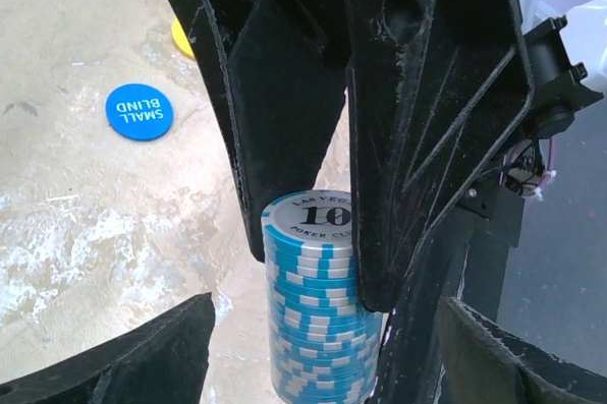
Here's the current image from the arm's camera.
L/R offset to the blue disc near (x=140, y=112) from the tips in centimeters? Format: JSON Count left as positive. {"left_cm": 16.0}
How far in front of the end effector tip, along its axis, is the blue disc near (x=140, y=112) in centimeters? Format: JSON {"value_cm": 22.8}
